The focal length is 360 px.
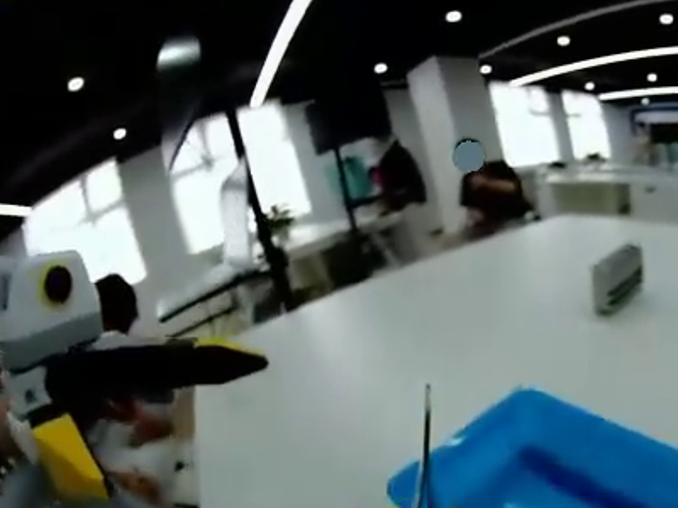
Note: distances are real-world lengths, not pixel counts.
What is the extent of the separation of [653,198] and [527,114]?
3462 mm

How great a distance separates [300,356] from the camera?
52.4 cm

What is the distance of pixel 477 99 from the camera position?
11.974ft

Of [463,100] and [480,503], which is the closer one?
[480,503]

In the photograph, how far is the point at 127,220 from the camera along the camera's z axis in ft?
12.194

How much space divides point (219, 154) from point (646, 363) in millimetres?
4308

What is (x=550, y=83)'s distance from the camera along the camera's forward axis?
4.791 meters

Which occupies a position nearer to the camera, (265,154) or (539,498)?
(539,498)

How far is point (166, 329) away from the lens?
3824 mm

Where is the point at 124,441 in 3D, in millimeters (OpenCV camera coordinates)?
(-649, 467, 797)

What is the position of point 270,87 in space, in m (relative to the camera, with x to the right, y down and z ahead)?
(-0.914, -2.060, 4.037)

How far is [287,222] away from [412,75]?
2.382 m

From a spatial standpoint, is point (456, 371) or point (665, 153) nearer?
point (456, 371)

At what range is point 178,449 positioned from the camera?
74.2cm

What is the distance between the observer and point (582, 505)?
14.0 cm

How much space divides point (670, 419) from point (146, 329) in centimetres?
451.2

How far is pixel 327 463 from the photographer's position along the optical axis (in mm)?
274
